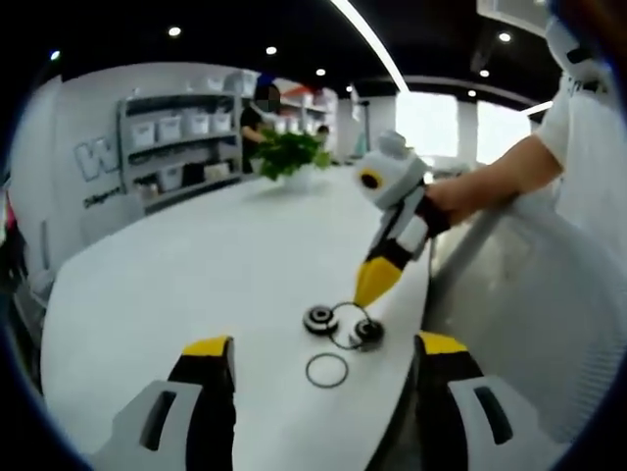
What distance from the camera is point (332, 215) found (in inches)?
24.84

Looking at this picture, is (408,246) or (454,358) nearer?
(454,358)

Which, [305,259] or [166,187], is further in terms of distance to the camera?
[166,187]

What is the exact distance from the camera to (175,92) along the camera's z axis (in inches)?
52.06

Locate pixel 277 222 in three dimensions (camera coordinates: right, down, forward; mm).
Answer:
(-121, -54, 593)

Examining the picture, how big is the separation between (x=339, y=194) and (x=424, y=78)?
4.61 m

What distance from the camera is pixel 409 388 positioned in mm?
166

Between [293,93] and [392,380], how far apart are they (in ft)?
13.43

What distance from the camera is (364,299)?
177mm

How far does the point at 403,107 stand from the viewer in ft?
12.72

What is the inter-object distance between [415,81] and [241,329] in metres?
5.37

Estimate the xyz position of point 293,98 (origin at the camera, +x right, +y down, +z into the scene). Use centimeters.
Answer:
(-45.3, -247.0, 298.8)

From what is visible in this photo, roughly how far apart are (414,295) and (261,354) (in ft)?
0.77

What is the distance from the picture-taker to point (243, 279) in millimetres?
347

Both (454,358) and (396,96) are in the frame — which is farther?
(396,96)

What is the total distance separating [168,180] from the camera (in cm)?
176.5

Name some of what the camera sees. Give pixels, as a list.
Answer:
- loose ring (326,370)

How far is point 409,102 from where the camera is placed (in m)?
3.76
